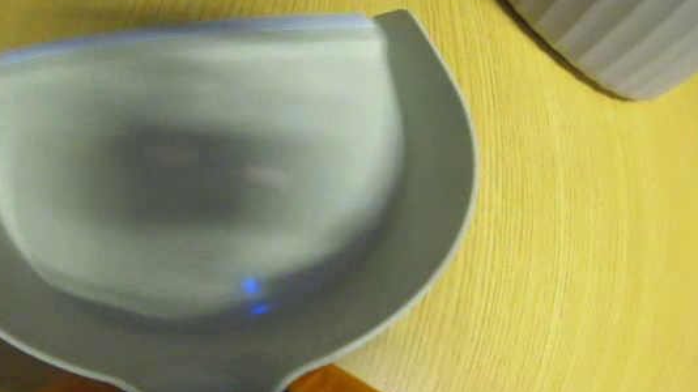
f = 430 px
<question>In terms of depth, which comes first from the camera: the spot at pixel [557, 205] or the spot at pixel [71, 82]? Answer in a sentence.</question>
<answer>The spot at pixel [71, 82] is nearer the lens.</answer>
<question>Need depth of the grey dustpan near [199, 170] from the camera. Answer in a sentence.</question>
<answer>The depth is 0.145 m.</answer>
<question>Quick one: depth of the spot at pixel [299, 188]? Answer in a sentence.</question>
<answer>I'd estimate 0.154 m.</answer>
<question>how far between the spot at pixel [557, 205] and the grey dustpan near [199, 170]
Answer in a sentence.</question>
<answer>The distance is about 0.176 m.</answer>
<question>Can you tell how far the spot at pixel [186, 221] is from the camera? Tell me briefly.</question>
<answer>Looks like 0.140 m.</answer>
<question>Does the gap between the lens and the spot at pixel [58, 237] exceed 0.21 m? Yes or no?</question>
<answer>no</answer>
